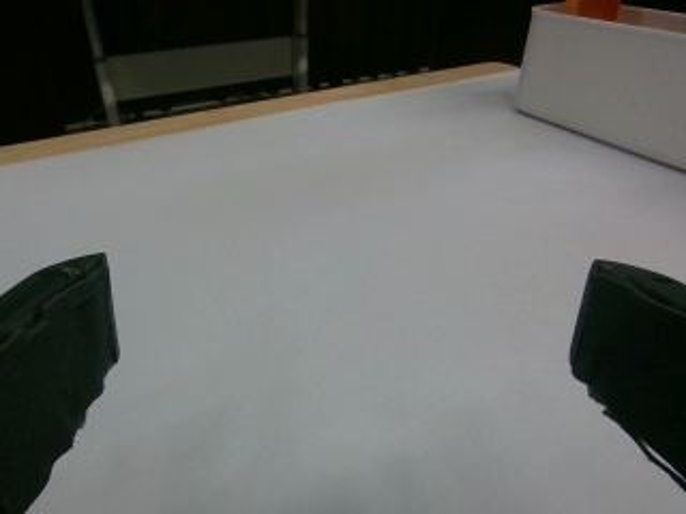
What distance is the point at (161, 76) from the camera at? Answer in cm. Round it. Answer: About 163 centimeters
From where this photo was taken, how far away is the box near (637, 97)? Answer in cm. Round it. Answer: About 40 centimeters
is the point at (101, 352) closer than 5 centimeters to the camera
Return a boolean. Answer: False
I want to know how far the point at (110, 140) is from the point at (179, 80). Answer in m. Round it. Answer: About 1.40 meters
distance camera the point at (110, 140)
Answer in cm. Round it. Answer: About 43 centimeters
